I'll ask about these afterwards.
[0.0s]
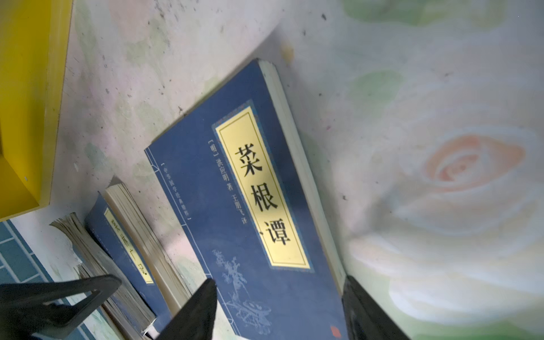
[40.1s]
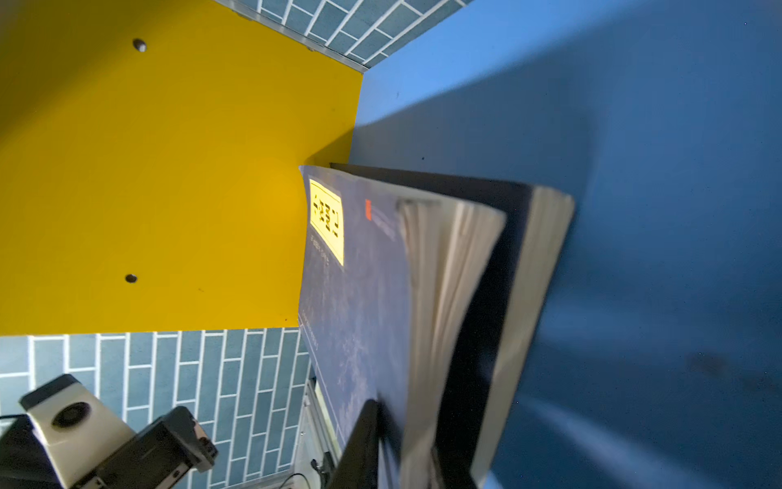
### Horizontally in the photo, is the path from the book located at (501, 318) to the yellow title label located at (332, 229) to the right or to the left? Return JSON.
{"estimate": "left"}

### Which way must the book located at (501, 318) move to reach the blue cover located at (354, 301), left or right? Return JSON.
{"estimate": "left"}

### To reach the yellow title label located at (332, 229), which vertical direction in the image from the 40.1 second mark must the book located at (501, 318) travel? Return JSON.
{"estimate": "up"}

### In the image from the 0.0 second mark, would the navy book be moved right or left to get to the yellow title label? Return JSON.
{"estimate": "right"}

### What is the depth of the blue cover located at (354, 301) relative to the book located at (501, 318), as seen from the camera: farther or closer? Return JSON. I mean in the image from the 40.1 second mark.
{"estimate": "farther"}

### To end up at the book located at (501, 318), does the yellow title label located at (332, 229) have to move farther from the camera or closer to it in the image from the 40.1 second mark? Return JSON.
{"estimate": "closer"}

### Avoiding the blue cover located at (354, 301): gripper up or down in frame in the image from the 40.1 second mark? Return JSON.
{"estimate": "down"}

